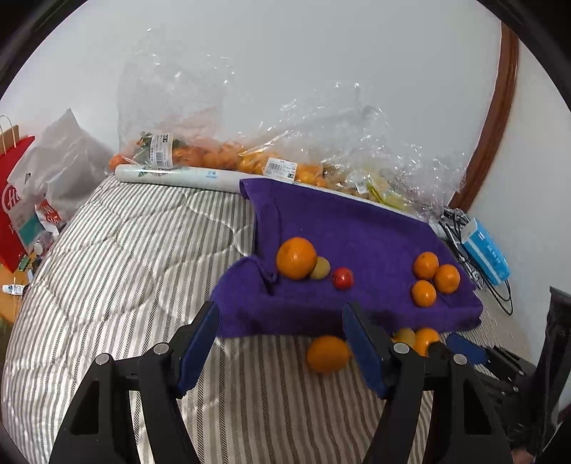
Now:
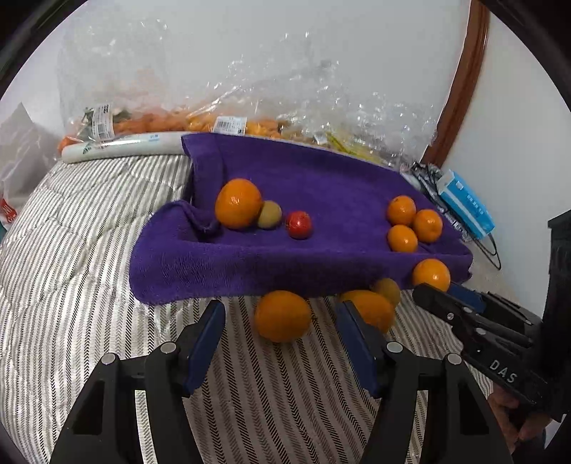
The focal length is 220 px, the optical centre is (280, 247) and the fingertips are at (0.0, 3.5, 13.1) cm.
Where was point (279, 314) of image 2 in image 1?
[325, 353]
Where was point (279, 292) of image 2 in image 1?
[327, 336]
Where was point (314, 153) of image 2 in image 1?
[357, 206]
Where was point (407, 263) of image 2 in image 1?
[425, 317]
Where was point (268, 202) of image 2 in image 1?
[320, 258]
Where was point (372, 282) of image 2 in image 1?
[396, 330]
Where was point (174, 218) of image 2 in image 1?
[249, 272]
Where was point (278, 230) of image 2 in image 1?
[326, 281]
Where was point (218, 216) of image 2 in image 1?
[279, 267]
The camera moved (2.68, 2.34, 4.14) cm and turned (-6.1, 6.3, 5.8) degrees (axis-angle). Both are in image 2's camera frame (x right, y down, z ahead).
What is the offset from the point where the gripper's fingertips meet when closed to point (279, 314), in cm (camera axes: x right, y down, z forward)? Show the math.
Same point in image 1: (325, 353)
Lens distortion: too large to triangulate
Estimated depth ≈ 11.8 cm
Right of the camera = (x − centre x) × depth ÷ focal length = (279 − 280) × 11.8 ÷ 220 = -0.1 cm
Down from the camera = (y − centre y) × depth ÷ focal length = (314 − 247) × 11.8 ÷ 220 = 3.6 cm
Offset = (right, down, depth) − fingertips = (-0.1, 3.6, 11.8) − (0.0, 3.5, 13.1) = (-0.1, 0.1, -1.3) cm
Is that point where the fingertips would close? yes
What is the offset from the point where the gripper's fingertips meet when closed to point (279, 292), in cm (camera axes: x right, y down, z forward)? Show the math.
Same point in image 1: (327, 336)
Lens distortion: too large to triangulate
Estimated depth ≈ 12.6 cm
Right of the camera = (x − centre x) × depth ÷ focal length = (279 − 280) × 12.6 ÷ 220 = -0.1 cm
Down from the camera = (y − centre y) × depth ÷ focal length = (292 − 247) × 12.6 ÷ 220 = 2.6 cm
Offset = (right, down, depth) − fingertips = (-0.1, 2.6, 12.6) − (0.0, 3.5, 13.1) = (-0.1, -0.9, -0.5) cm
Is that point where the fingertips would close? yes
